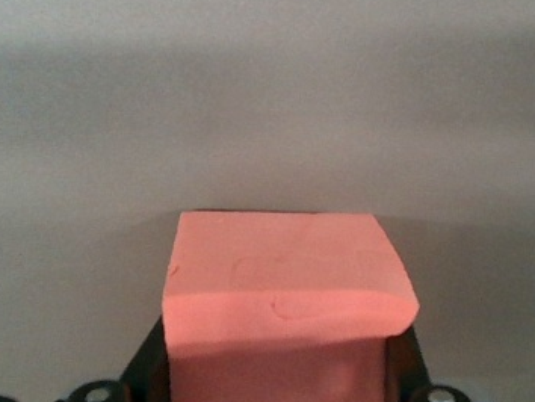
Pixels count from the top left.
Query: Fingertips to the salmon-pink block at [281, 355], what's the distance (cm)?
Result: Approximately 3 centimetres.
